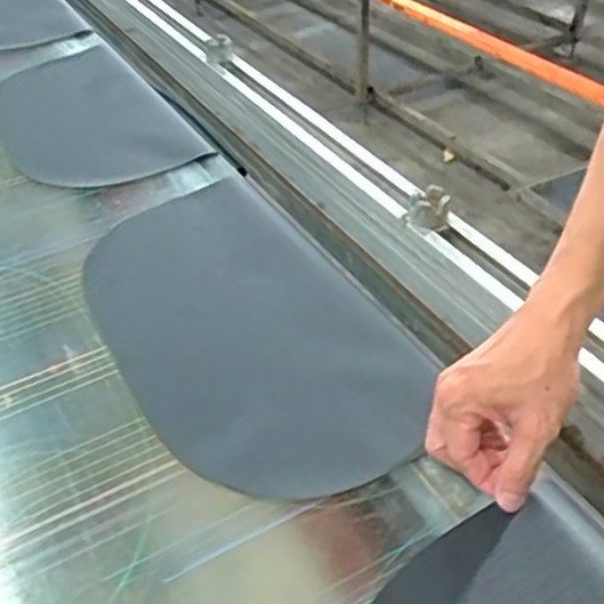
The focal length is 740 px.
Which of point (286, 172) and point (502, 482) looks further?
point (286, 172)

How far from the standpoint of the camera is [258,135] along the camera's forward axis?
928 mm

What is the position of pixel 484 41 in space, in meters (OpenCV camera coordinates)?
(0.466, -0.665, 1.877)

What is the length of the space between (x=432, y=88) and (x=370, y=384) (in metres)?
2.277

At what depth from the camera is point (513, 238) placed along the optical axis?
2094 mm

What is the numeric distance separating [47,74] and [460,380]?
0.916 metres

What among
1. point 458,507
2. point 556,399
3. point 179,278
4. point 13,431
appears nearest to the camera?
point 556,399

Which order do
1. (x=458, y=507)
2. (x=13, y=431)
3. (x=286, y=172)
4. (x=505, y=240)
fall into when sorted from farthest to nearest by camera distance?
(x=505, y=240) → (x=286, y=172) → (x=13, y=431) → (x=458, y=507)

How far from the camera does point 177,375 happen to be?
642mm

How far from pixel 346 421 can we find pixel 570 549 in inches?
7.13

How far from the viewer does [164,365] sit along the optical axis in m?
0.650

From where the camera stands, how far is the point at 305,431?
0.593 meters

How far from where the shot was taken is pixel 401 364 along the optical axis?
0.624 metres

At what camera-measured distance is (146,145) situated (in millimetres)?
976

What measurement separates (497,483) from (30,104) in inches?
34.43

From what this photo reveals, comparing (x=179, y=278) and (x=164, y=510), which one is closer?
(x=164, y=510)

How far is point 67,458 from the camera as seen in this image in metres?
0.568

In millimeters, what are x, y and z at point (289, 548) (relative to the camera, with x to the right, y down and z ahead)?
(-9, 166, 510)

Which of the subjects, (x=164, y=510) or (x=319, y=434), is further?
(x=319, y=434)

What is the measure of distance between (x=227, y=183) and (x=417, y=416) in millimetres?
398

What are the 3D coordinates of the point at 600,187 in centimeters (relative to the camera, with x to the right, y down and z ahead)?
(18.9, -7.3, 47.6)

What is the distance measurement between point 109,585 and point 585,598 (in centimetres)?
29.9

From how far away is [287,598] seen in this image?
1.588ft
